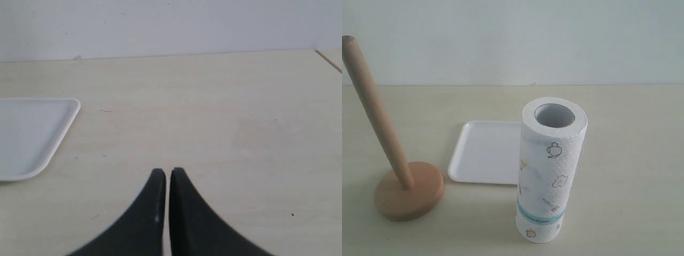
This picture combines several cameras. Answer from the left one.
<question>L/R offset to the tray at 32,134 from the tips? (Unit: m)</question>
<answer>left by 0.219</answer>
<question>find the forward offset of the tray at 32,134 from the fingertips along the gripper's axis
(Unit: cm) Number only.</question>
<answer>29.3</answer>
